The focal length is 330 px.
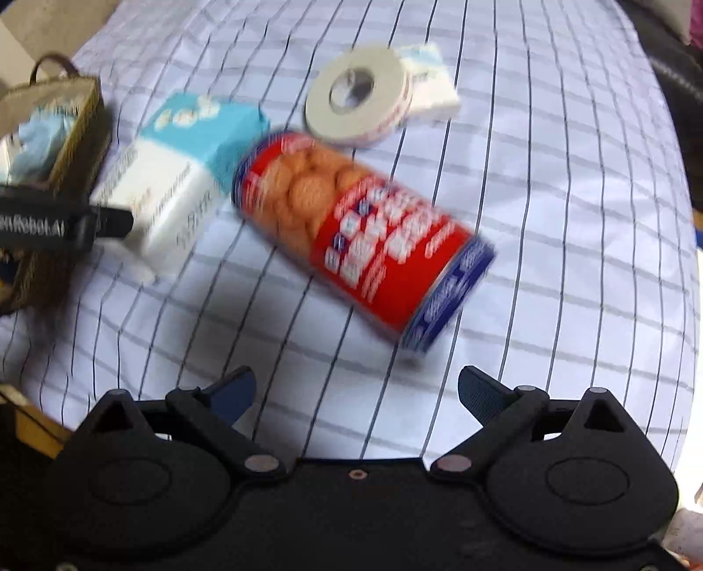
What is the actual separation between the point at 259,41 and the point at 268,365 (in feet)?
1.153

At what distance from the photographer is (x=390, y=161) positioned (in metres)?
0.251

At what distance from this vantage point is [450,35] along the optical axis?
266 mm

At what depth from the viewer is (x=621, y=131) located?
0.233m

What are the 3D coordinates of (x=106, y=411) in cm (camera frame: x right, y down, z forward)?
(-6.8, 3.2, 6.5)

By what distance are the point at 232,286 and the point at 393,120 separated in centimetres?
18.1

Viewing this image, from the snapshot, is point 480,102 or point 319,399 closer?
point 319,399

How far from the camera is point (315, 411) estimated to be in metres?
0.210

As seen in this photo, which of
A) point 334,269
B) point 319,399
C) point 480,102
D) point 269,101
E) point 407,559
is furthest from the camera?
point 269,101

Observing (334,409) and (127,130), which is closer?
(334,409)

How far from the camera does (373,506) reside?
0.047 m

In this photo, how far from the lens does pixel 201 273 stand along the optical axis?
245 millimetres

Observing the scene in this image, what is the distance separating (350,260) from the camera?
0.180 metres

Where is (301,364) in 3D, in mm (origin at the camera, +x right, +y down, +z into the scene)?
(-40, 49, 219)

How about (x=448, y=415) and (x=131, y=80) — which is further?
(x=131, y=80)

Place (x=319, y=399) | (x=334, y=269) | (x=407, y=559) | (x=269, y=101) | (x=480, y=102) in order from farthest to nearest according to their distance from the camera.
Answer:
1. (x=269, y=101)
2. (x=480, y=102)
3. (x=319, y=399)
4. (x=334, y=269)
5. (x=407, y=559)

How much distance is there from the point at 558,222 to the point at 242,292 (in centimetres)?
25.4

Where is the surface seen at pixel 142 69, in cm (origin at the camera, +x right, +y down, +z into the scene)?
(-26.7, -27.5, 26.4)

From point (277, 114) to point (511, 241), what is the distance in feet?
0.791

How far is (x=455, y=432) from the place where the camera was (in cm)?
20.1

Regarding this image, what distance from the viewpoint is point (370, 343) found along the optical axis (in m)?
0.222

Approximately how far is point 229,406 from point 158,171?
0.212m

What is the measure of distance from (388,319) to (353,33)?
315 mm
